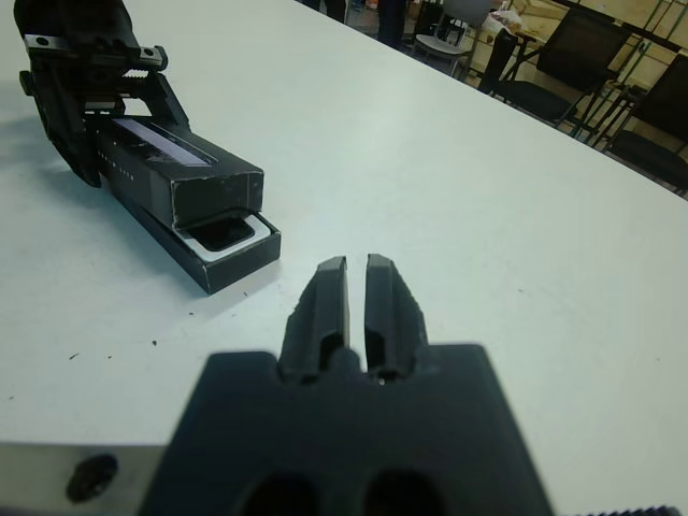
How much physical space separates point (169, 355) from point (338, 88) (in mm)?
394

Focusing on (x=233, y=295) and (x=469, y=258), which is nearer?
(x=233, y=295)

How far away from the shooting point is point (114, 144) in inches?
6.78

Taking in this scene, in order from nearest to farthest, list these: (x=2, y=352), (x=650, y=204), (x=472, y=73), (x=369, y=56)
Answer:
(x=2, y=352) < (x=650, y=204) < (x=369, y=56) < (x=472, y=73)

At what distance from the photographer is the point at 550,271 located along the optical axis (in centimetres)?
25.1

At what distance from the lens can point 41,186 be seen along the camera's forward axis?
19.3cm

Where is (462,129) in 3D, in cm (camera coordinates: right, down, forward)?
(14.0, -19.1, 41.5)

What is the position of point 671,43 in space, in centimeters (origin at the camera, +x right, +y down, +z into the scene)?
(178.0, -130.9, 167.9)

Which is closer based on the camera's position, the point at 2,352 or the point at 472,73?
the point at 2,352

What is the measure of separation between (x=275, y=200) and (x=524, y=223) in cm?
22.1

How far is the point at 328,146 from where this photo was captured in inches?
12.06

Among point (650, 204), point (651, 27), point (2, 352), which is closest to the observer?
point (2, 352)

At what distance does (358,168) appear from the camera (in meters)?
0.291

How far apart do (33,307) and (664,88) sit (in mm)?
2632

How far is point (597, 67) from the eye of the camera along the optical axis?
6.136ft

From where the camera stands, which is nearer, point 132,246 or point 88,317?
point 88,317

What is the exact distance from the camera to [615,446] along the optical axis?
163mm

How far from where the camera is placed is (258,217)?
18.7 centimetres

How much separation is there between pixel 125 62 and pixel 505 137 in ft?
1.390

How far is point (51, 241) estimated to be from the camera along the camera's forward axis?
6.65 inches

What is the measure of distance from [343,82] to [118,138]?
341 millimetres

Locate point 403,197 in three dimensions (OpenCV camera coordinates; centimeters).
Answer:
(4.2, -6.8, 27.6)

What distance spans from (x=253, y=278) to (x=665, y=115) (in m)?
2.533
